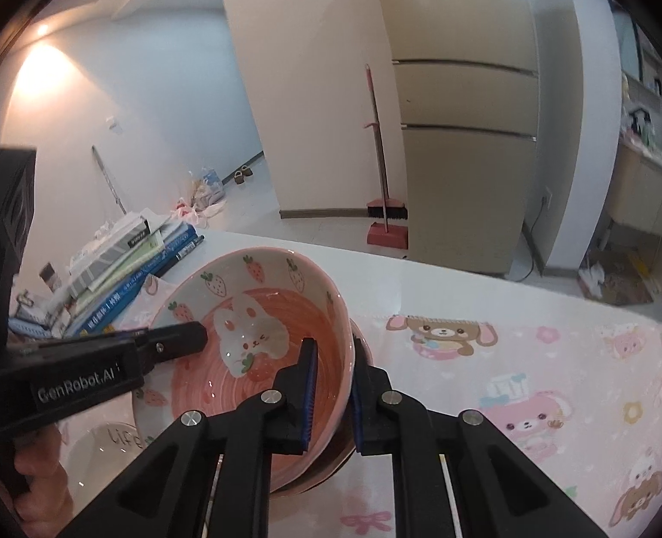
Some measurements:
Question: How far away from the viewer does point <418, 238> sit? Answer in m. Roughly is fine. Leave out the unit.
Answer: 1.11

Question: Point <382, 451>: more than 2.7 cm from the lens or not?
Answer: yes

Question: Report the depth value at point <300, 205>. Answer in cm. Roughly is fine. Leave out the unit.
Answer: 178

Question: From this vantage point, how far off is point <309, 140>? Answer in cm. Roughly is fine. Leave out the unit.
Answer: 142

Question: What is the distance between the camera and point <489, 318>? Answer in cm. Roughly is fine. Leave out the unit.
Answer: 20

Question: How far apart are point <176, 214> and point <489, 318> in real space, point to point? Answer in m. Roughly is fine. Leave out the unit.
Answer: 2.48

